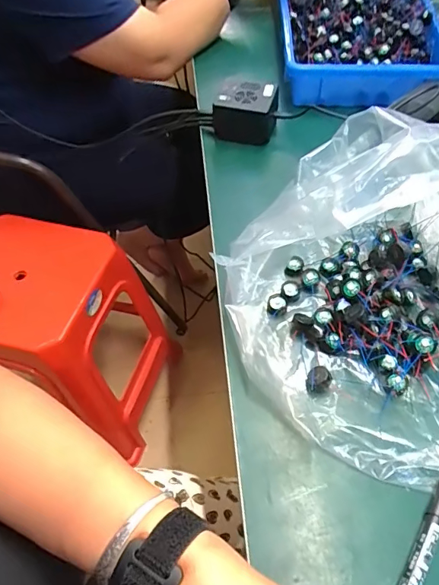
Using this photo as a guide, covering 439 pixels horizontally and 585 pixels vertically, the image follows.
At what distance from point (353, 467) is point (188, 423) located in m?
0.890

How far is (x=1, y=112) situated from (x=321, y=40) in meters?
0.592

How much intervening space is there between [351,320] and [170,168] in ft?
1.867

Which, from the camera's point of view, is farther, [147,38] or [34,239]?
[34,239]

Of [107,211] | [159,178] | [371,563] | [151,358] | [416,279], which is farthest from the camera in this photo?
[151,358]

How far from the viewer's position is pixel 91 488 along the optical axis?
0.246m

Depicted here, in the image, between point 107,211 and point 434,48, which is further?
point 107,211

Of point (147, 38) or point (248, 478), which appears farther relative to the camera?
point (147, 38)

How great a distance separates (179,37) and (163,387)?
85.3cm

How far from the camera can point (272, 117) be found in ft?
2.136

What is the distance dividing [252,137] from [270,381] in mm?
406

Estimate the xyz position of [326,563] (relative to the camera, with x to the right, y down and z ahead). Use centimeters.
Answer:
(8.1, 20.6, 30.5)

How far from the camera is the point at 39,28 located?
766mm

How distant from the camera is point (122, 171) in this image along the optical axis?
0.849m

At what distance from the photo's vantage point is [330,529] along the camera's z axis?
0.320 metres

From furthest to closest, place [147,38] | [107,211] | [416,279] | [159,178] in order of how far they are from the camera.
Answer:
[107,211] → [159,178] → [147,38] → [416,279]

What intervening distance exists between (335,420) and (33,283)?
733mm

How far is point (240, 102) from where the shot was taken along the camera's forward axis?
636mm

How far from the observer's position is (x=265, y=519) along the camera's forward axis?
324mm

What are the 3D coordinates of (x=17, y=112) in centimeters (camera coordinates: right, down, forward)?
(-38.8, -34.1, 93.3)

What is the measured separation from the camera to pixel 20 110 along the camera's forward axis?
931mm

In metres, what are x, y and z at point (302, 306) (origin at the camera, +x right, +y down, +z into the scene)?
(0.089, 0.017, 0.459)

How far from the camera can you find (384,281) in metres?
0.442
